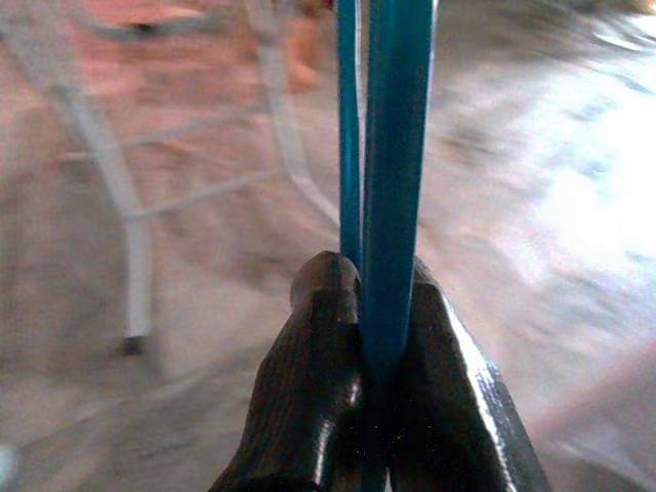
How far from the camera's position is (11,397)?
2.530 ft

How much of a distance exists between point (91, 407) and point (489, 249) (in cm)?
88.5

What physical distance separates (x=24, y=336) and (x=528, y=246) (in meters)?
1.097

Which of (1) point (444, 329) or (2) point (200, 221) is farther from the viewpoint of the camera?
(2) point (200, 221)

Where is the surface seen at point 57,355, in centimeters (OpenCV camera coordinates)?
(-52.7, 22.1, 79.9)

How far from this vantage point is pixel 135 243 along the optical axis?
915 mm

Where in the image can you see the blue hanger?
(395, 154)

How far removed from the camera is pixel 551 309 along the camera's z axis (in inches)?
34.21

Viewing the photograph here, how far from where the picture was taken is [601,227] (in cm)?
102.0

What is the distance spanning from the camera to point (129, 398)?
30.28 inches

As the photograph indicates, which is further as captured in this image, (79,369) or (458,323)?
(79,369)

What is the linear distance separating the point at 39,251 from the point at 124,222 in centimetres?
18.2

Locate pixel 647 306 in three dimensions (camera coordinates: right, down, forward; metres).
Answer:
(0.685, 0.141, 0.885)

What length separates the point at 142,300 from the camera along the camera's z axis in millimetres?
842

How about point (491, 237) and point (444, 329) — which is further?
point (491, 237)

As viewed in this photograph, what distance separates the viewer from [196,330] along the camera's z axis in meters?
0.816

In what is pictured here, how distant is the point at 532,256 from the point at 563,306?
132 millimetres

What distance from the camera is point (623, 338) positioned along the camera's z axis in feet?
2.752
